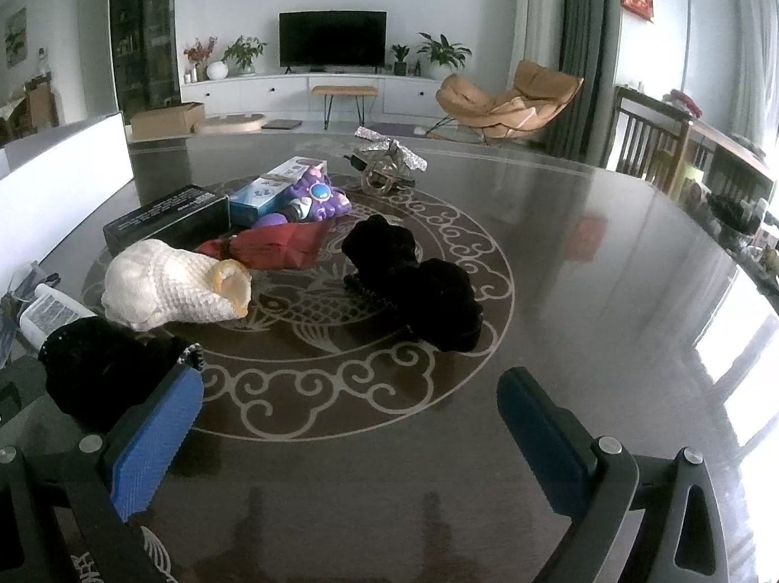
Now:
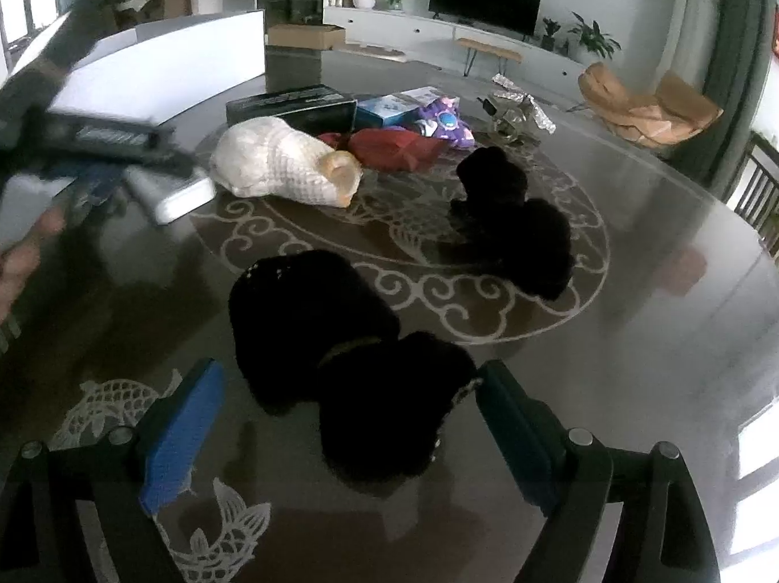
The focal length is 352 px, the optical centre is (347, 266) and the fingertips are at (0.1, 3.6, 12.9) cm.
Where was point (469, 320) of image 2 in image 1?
[397, 394]
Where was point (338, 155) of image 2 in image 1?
[223, 265]
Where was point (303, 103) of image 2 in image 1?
[177, 212]
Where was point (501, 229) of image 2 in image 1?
[400, 299]
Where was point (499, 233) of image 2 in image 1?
[399, 303]
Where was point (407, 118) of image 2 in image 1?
[280, 201]
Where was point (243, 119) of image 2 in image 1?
[123, 247]
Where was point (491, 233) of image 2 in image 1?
[393, 302]
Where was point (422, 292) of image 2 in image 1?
[344, 382]
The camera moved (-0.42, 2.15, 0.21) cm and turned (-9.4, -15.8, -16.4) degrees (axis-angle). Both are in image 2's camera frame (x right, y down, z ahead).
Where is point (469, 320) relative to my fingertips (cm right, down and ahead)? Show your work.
Match in image 1: (397, 394)
Lens distortion: too large to triangulate
Depth ≈ 16.0 cm
Right of the camera ≈ 5.9 cm
Down from the camera ≈ 2.6 cm
Offset = (right, down, depth) - fingertips = (5.9, 2.6, 16.0) - (0.1, 3.6, 12.9) = (5.8, -1.0, 3.1) cm
Between the fingers? no
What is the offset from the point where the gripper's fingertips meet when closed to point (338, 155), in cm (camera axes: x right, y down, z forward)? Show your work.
Match in image 1: (223, 265)
Lens distortion: too large to triangulate
Depth ≈ 21.0 cm
Right of the camera ≈ -0.6 cm
Down from the camera ≈ -6.9 cm
Offset = (right, down, depth) - fingertips = (-0.6, -6.9, 21.0) - (0.1, 3.6, 12.9) = (-0.7, -10.5, 8.1) cm
Between the fingers? no
